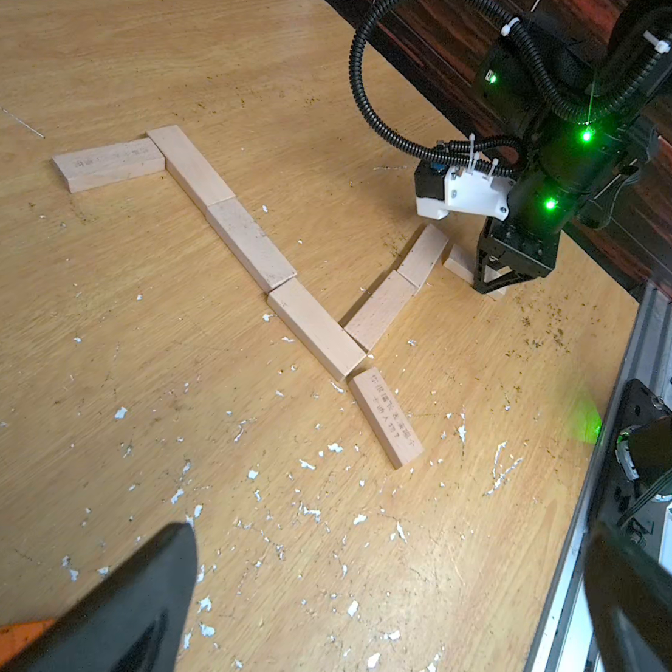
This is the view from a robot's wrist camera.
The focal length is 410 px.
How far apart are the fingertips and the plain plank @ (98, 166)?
Approx. 36cm.
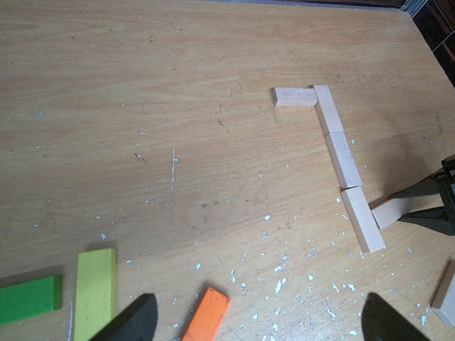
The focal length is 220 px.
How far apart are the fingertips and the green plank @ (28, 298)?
Approx. 23cm.
